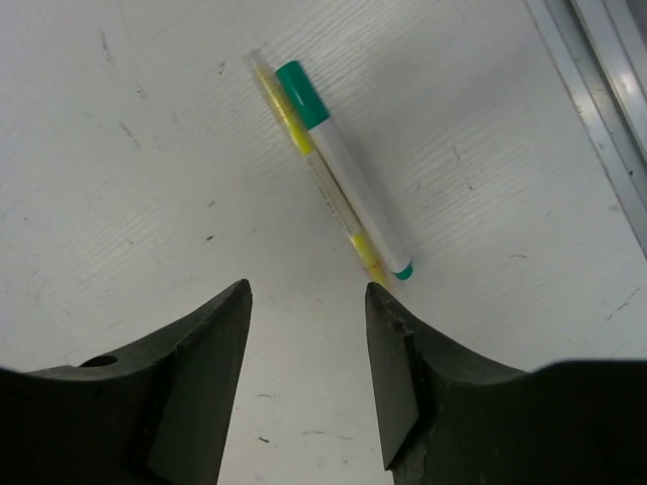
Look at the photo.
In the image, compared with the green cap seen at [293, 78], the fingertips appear lower.
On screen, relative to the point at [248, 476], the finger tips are higher.
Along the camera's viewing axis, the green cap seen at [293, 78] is 18 cm out.
